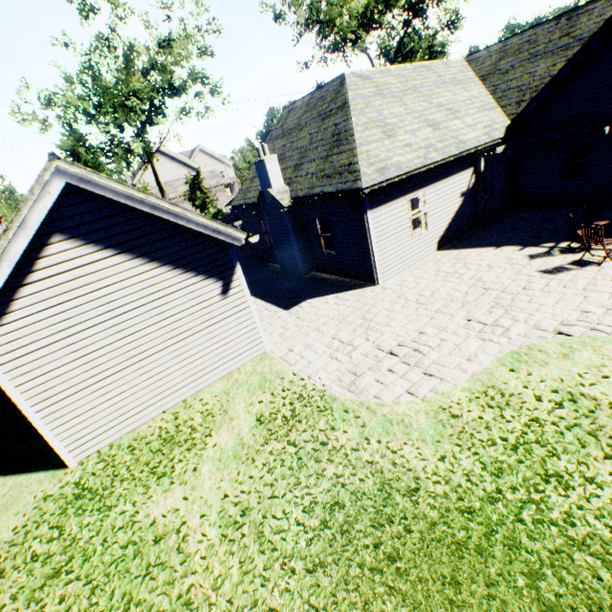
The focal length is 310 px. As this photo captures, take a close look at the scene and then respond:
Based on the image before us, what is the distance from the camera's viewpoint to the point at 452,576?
3467 millimetres

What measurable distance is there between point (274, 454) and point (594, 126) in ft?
50.5

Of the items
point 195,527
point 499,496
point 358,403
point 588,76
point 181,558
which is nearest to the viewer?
point 499,496

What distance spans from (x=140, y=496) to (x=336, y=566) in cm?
381

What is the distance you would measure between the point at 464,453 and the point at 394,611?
232 centimetres

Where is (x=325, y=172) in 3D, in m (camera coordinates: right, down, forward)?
(0.74, -5.06, 11.60)

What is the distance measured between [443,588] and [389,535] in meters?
0.73

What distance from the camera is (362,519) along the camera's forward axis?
13.9 ft

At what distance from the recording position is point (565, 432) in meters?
4.65

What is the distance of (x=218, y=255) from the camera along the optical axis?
7617 millimetres

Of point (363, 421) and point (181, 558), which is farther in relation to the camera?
point (363, 421)

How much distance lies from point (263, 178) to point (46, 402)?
10.8 meters

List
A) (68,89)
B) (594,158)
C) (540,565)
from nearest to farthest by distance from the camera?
(540,565) → (594,158) → (68,89)

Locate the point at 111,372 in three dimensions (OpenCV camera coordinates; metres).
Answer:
(-4.32, 1.48, 6.79)

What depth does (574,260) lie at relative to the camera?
363 inches

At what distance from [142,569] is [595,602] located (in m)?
5.45

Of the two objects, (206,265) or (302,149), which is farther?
(302,149)

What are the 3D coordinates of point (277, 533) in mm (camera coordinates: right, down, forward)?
(-406, 3267, 4402)

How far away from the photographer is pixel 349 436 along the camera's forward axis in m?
5.59

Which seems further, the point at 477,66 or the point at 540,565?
the point at 477,66

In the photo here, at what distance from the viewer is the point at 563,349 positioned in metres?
6.16

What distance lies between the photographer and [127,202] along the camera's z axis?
5875 millimetres

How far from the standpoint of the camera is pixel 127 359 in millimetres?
6926
